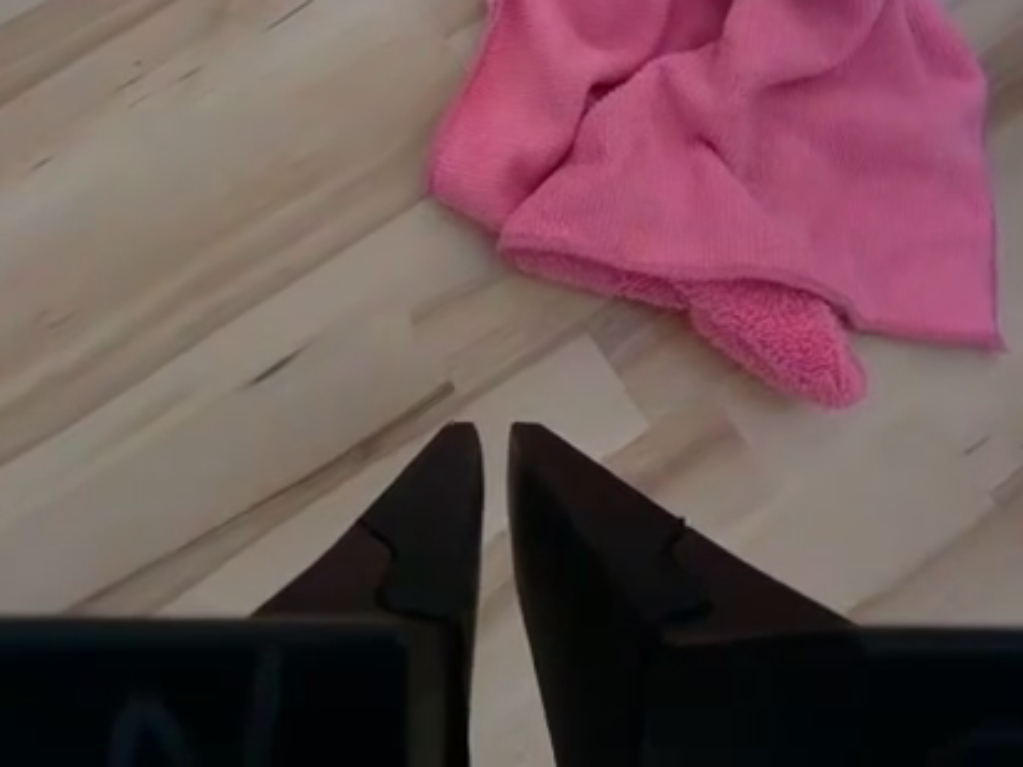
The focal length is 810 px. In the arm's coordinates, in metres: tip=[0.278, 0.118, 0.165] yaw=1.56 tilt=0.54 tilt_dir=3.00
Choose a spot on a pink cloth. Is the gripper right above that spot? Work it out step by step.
Pink cloth: pixel (708, 142)
Going straight down, the gripper lands at: (413, 475)
Offset right in the picture: about 0.098 m
Offset up in the picture: about 0.110 m
Picture right, in the arm's axes = (cos(yaw), sin(yaw)) = (cos(1.56), sin(1.56)) = (0.011, 1.000)
Picture up, in the arm's axes = (-sin(yaw), cos(yaw)) = (-1.000, 0.011)
Move = offset right * picture right + offset up * picture up = 0.098 * (0.011, 1.000) + 0.110 * (-1.000, 0.011) = (-0.109, 0.099) m
New position = tip + move = (0.278, 0.118) + (-0.109, 0.099) = (0.169, 0.217) m
Length of the move = sqrt((-0.109)^2 + 0.099^2) = 0.147 m
Lined up (within 0.02 m)? 0.147 >= 0.02, so no
